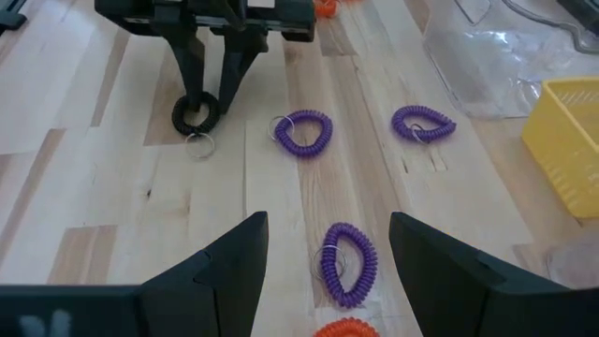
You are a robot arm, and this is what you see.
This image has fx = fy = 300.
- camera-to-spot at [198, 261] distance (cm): 6.8
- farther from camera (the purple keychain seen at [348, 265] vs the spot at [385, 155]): spot at [385, 155]
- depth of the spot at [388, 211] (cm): 23.6
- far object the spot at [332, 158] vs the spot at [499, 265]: spot at [332, 158]
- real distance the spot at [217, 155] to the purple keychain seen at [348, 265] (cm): 13.9
